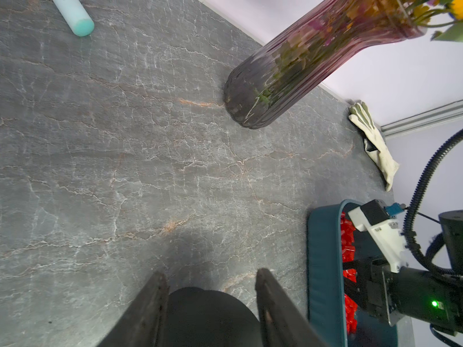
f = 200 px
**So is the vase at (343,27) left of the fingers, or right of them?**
right

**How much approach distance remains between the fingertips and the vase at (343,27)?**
16.5 cm

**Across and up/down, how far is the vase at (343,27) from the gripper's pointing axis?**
right by 13.1 cm, then up by 11.9 cm

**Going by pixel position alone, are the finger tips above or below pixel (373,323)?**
above

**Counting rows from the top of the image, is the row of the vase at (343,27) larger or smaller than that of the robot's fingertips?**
smaller

